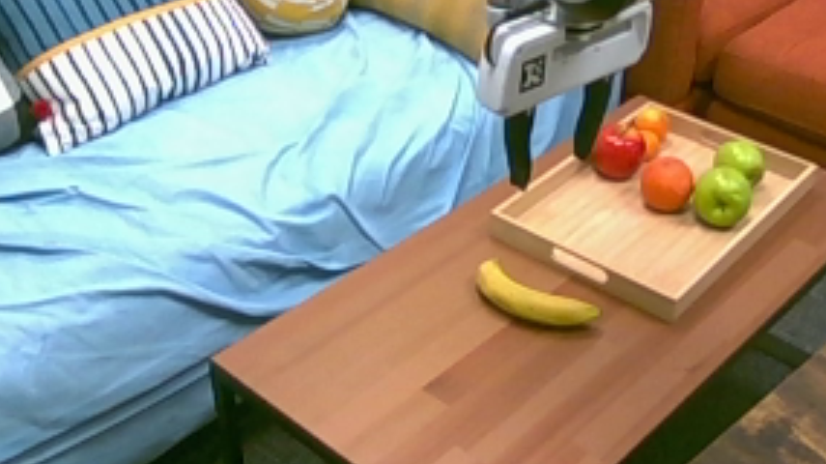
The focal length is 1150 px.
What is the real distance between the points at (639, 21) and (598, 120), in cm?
10.5
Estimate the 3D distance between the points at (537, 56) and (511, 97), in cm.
4.3
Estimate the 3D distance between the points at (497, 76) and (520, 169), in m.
0.126
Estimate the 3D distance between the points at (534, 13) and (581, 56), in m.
0.076
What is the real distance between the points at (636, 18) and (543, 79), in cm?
12.4
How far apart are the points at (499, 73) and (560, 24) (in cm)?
7.4
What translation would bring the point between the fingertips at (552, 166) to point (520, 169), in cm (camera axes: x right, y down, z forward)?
-3.4, 0.5, -4.2
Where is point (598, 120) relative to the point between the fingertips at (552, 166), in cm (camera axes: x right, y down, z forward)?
4.5, -4.6, -0.4
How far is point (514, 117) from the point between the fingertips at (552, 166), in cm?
9.8
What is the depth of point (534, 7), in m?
0.998
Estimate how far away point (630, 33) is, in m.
1.089
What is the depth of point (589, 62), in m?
1.066
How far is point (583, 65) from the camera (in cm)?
106.2
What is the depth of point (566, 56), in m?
1.039
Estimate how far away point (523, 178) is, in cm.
109.8
